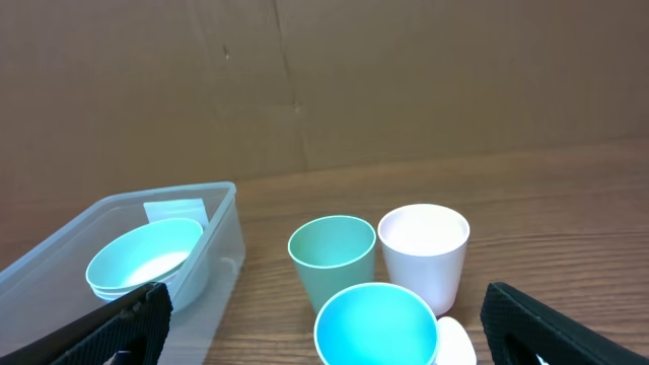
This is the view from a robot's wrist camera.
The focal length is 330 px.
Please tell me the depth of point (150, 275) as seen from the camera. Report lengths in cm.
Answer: 39.0 centimetres.
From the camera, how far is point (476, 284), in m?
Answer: 0.326 metres.
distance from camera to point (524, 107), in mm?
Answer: 550 millimetres.
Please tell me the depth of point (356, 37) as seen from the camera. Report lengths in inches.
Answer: 20.7 inches.
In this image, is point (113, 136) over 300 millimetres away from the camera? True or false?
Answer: True.
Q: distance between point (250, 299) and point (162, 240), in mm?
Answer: 143 millimetres.
